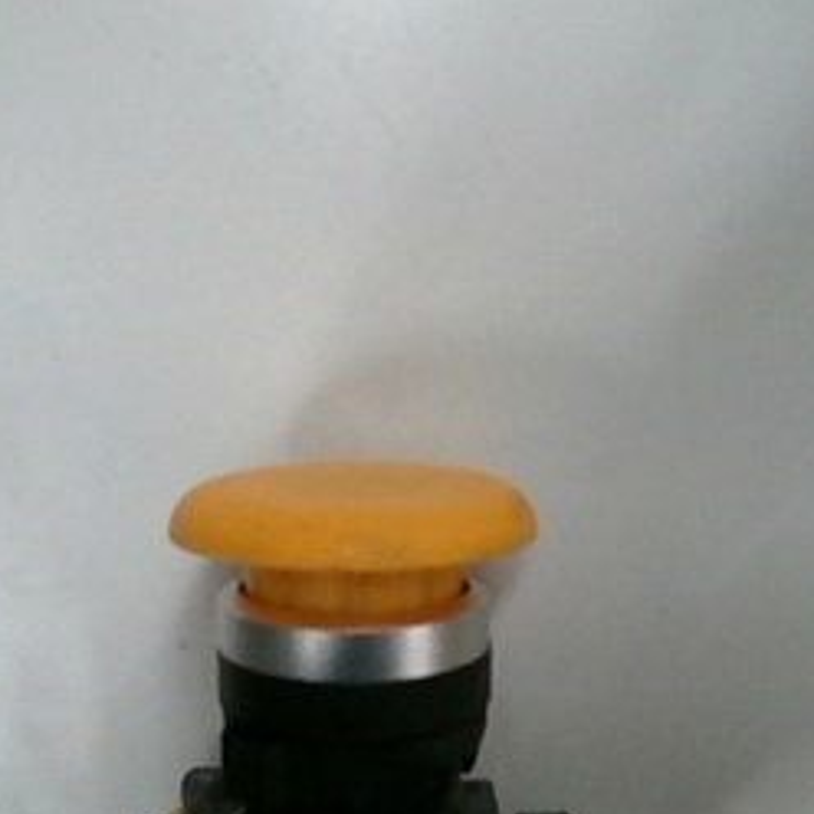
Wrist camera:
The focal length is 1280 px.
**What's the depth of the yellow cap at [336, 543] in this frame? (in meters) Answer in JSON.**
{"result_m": 0.131}

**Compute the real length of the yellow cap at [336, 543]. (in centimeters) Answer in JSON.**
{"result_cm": 3.8}

